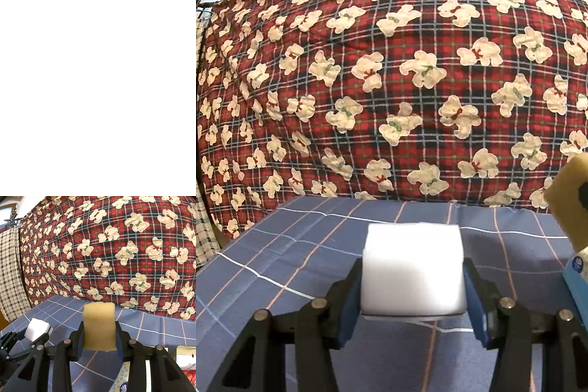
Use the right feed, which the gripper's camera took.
Prompt: Okay, the white foam block located at (x=412, y=270) versus the blue checked tablecloth located at (x=283, y=250): which one's closer to the camera?
Response: Pretty sure it's the white foam block.

Prompt: In this image, is the white foam block located at (x=412, y=270) narrower than 7 centimetres?
Response: yes

